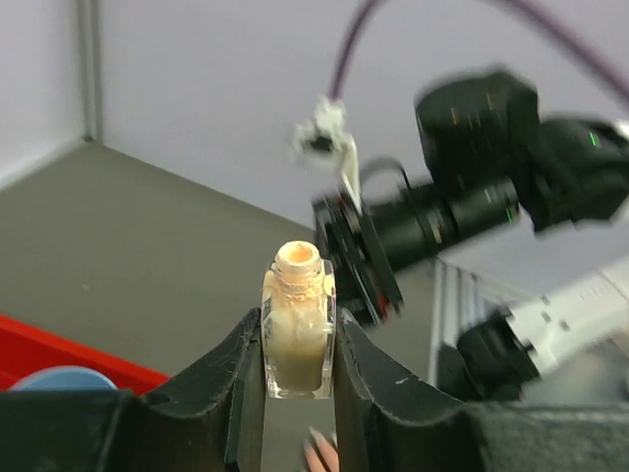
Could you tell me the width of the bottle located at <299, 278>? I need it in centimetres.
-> 1.9 centimetres
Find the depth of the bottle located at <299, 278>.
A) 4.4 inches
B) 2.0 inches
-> A
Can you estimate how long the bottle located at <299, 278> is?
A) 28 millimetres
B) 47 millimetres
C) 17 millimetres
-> B
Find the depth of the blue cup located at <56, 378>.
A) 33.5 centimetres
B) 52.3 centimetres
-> A
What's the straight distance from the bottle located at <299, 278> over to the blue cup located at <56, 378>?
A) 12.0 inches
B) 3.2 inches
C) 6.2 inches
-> A
